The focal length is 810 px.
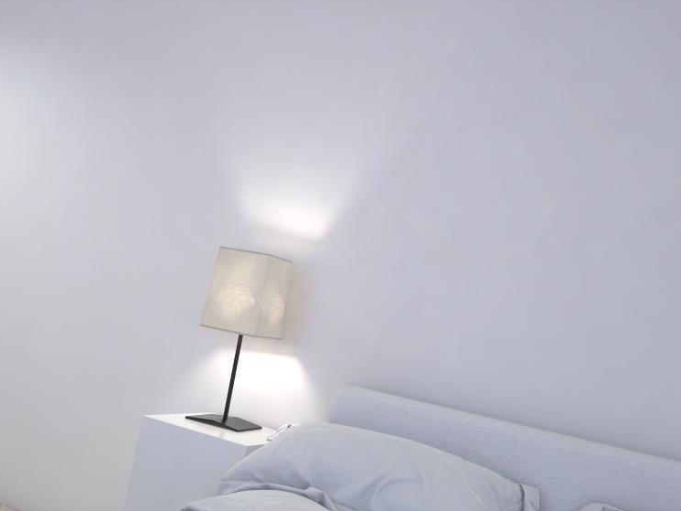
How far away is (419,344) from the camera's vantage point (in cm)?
261

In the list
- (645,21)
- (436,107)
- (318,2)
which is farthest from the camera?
(318,2)

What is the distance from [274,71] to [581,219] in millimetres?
1246

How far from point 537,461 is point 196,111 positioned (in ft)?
5.93

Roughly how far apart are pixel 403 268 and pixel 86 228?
4.62ft

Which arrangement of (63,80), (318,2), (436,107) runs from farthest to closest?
(63,80) → (318,2) → (436,107)

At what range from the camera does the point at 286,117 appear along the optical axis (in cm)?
296

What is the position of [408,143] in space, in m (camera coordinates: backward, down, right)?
(-2.74, -0.38, 0.22)

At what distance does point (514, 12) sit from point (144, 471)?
6.13 feet

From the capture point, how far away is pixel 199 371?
116 inches

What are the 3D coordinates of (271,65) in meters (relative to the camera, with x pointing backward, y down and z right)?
(-3.02, -0.71, -0.26)

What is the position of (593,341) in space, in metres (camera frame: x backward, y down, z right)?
(-2.39, 0.25, 0.73)

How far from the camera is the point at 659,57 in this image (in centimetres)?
244

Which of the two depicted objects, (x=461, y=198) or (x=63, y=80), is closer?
(x=461, y=198)

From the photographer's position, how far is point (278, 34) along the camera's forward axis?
302cm

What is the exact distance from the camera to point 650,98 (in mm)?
2430

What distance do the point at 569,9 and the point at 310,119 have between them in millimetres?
922

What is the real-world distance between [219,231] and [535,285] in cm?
118

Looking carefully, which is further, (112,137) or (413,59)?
(112,137)

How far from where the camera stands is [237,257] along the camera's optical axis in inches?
104

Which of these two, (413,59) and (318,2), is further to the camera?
(318,2)

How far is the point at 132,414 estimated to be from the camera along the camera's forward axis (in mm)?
3055

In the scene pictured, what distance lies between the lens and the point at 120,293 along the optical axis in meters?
3.17
